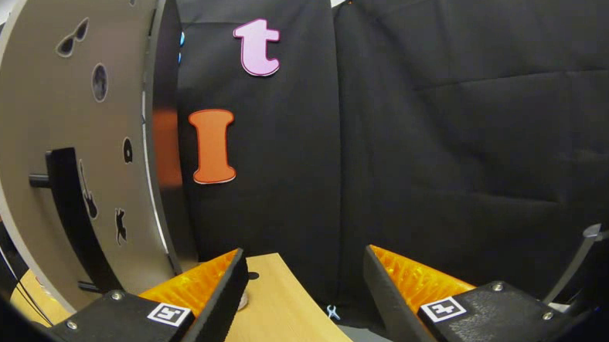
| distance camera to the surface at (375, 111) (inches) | 38.1 |
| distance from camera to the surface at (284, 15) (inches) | 37.7 |
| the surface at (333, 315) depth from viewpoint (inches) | 54.6 |
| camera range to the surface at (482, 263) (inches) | 23.1 |
